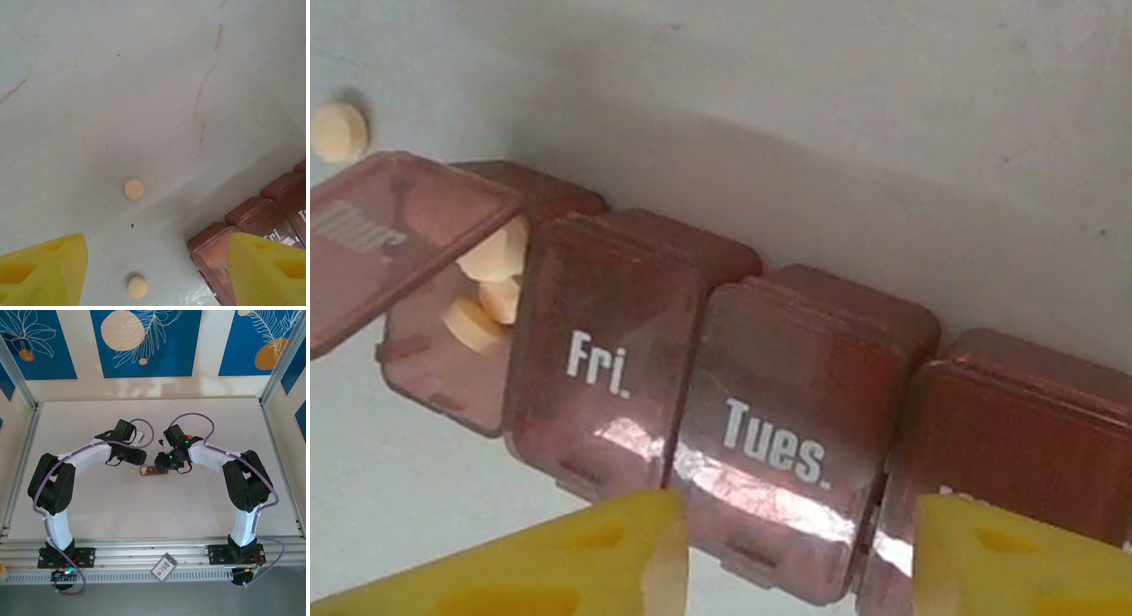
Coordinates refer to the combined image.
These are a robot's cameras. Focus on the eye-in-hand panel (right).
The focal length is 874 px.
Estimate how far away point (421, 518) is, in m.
0.170
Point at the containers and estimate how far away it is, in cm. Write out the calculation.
Pixel: (749, 388)
Edges: (735, 572), (839, 278)
Size in the image = sqrt((839 - 735)**2 + (572 - 278)**2) = 312 px
Actual size ~ 4.2 cm
Depth = focal length * actual size / size in the image = 874 * 4.2 / 312 = 11.8 cm
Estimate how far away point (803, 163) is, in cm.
12.9
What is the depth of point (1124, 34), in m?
0.109
